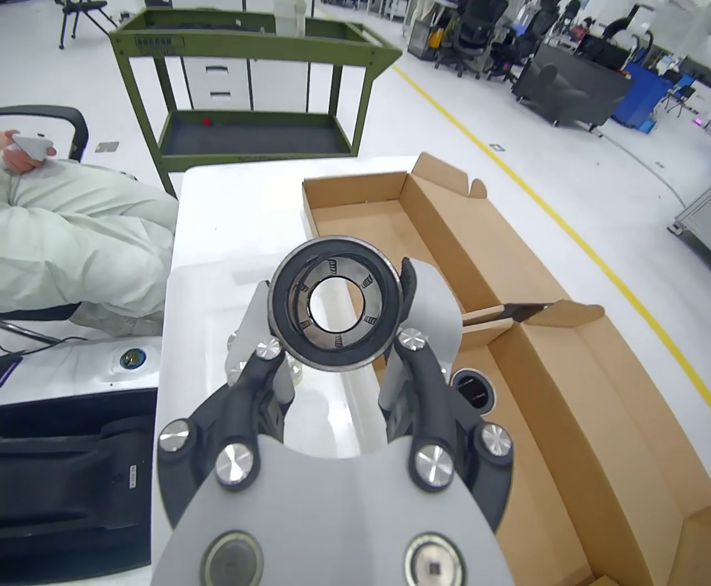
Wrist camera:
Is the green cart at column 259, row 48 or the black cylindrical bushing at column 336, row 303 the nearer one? black cylindrical bushing
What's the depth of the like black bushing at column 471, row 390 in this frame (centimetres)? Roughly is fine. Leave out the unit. 30
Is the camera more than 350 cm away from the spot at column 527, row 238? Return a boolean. False
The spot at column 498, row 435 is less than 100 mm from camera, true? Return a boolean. True
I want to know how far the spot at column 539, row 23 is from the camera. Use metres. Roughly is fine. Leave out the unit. 3.12
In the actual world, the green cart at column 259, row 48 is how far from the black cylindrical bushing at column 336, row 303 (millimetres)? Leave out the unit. 700
